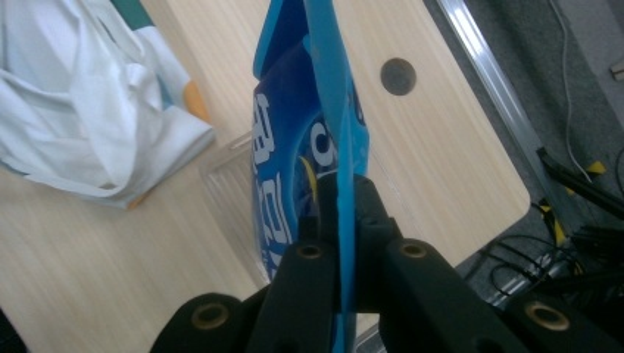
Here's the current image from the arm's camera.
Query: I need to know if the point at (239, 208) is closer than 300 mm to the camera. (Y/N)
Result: N
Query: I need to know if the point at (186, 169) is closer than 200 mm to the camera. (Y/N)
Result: N
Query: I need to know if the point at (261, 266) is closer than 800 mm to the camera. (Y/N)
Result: Y
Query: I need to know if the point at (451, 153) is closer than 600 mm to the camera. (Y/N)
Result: Y
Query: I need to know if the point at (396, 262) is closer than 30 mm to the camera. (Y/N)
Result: N
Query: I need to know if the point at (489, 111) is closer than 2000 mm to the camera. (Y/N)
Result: Y
